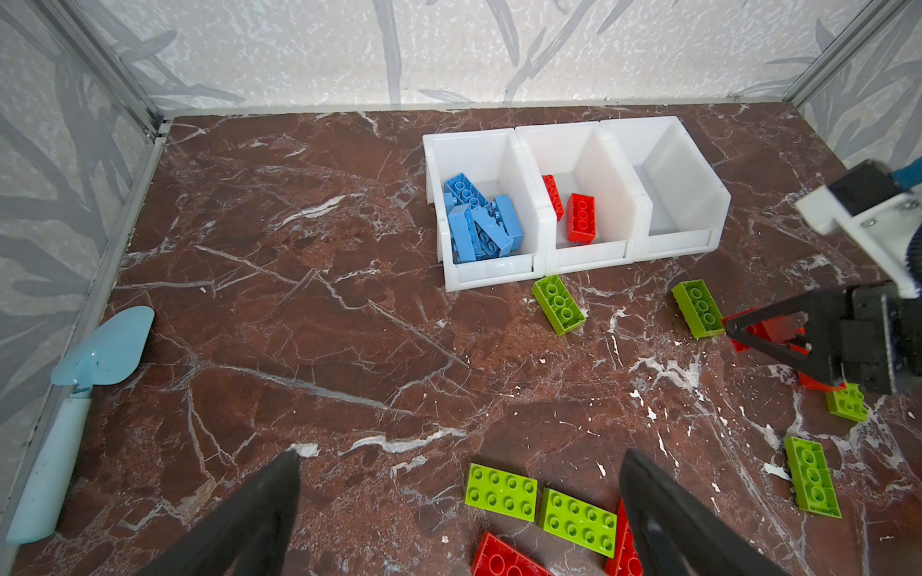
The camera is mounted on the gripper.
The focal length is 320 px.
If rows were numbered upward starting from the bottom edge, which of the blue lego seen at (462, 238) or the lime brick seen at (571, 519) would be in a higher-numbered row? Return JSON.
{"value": "the blue lego"}
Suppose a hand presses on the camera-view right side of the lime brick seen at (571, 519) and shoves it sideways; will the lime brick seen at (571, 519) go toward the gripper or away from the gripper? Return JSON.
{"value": "toward the gripper"}
